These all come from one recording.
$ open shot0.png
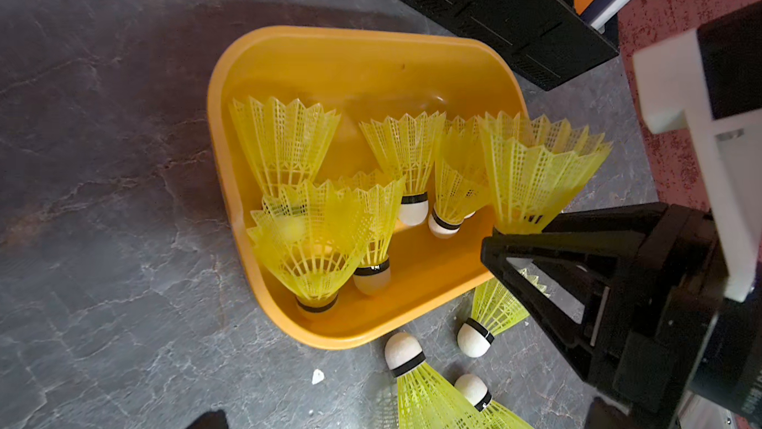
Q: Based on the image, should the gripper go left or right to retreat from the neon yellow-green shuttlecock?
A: Left
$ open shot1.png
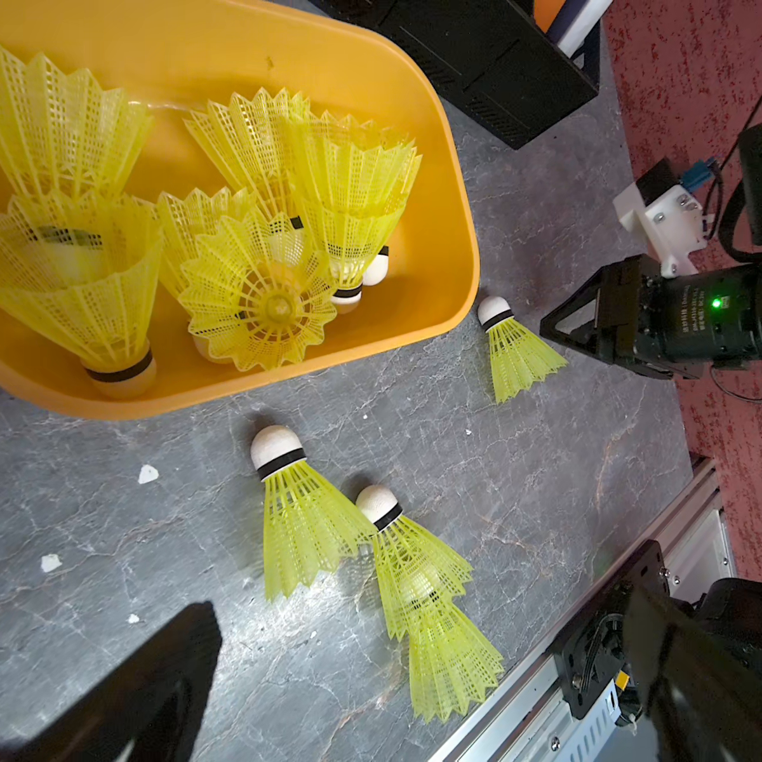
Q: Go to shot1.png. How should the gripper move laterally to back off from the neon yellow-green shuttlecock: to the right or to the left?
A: Right
